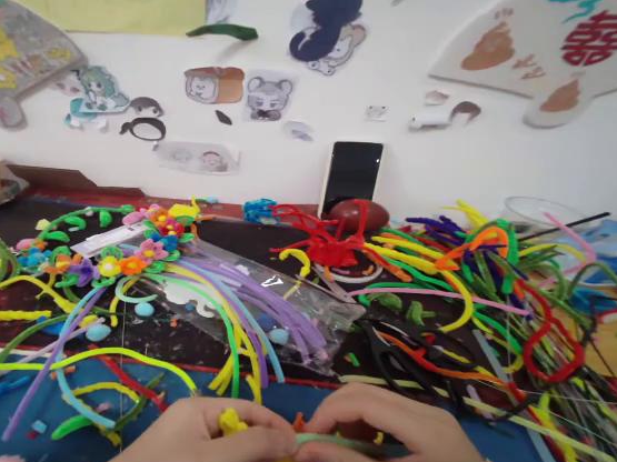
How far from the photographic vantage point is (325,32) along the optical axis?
0.439 m

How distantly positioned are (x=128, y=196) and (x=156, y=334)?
1.242ft

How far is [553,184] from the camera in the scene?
67.1 cm

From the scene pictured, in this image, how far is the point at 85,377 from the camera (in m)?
0.274

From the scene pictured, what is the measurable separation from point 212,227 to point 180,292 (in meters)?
0.161

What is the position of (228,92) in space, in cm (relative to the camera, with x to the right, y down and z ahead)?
(-11.2, -25.5, 47.6)

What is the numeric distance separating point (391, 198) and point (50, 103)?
574mm

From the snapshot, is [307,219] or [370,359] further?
[307,219]

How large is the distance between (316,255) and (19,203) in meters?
0.469

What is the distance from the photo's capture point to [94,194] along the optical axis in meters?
0.563

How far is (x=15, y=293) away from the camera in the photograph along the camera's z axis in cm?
33.0

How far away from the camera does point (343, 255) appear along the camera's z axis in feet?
1.443

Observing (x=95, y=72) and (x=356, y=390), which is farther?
(x=95, y=72)

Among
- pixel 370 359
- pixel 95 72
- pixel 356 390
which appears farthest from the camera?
pixel 95 72

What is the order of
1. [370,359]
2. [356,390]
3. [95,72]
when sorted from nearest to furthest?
1. [356,390]
2. [370,359]
3. [95,72]

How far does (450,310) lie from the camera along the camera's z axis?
444 millimetres

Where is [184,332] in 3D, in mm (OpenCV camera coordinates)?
(-124, 137, 336)

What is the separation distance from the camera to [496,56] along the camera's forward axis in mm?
491

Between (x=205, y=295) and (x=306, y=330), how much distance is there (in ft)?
0.380

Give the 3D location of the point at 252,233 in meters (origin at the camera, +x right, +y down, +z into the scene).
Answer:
(-0.082, 0.004, 0.505)

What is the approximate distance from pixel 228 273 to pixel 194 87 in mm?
343

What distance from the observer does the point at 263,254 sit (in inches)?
18.68
